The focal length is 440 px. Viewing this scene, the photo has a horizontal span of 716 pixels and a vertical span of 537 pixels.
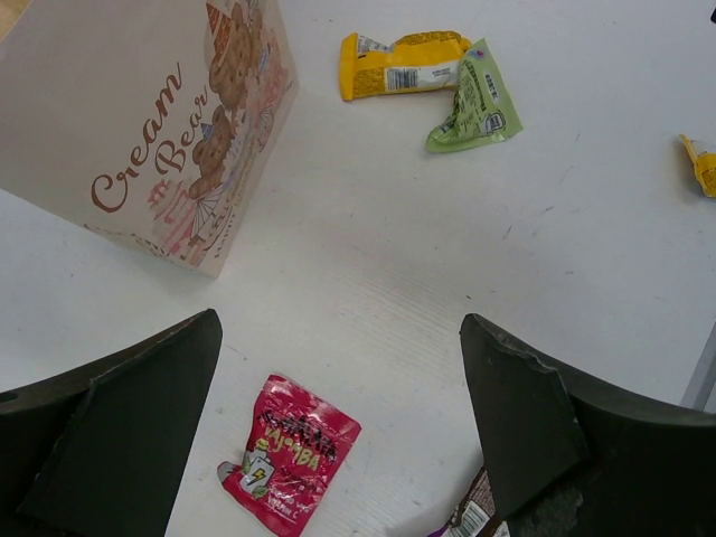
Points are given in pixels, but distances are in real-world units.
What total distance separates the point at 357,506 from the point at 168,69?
0.33m

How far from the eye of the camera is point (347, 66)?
418 mm

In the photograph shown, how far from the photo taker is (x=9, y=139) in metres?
0.16

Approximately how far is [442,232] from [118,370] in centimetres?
33.5

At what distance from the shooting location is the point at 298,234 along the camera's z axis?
403mm

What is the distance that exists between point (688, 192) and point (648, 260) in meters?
0.08

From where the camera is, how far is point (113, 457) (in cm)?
8.5

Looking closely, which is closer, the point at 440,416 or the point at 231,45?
the point at 231,45

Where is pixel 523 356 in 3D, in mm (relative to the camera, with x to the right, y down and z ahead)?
(39, 19, 103)

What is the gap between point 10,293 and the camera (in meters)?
0.40

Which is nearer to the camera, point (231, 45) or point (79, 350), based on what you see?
point (231, 45)

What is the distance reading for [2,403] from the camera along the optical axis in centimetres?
7.2

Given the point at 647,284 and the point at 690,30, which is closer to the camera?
the point at 647,284

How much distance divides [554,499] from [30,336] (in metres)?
0.46

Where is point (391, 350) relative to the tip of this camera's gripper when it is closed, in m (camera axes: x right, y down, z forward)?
(0.034, 0.048, 0.227)

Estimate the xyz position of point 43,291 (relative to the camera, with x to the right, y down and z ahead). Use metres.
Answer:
(-0.293, 0.015, 0.403)

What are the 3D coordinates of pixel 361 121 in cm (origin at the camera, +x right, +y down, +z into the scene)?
(0.3, -14.9, 42.3)

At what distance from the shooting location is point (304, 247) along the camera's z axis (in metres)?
0.40

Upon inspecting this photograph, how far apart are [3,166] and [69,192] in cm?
3.0

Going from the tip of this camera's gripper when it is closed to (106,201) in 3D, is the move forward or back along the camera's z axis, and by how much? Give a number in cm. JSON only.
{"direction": "forward", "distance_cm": 6.9}

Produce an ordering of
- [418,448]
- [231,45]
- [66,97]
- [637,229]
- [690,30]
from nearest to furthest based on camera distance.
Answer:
[66,97]
[231,45]
[418,448]
[637,229]
[690,30]

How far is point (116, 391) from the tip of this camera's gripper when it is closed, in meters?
0.08

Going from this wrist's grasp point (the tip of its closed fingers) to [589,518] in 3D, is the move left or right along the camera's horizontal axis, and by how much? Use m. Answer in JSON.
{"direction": "right", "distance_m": 0.044}

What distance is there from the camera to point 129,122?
205 mm

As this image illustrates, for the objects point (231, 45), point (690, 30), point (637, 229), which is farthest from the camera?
point (690, 30)

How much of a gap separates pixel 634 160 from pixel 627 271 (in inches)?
4.19

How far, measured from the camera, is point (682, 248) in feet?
1.25
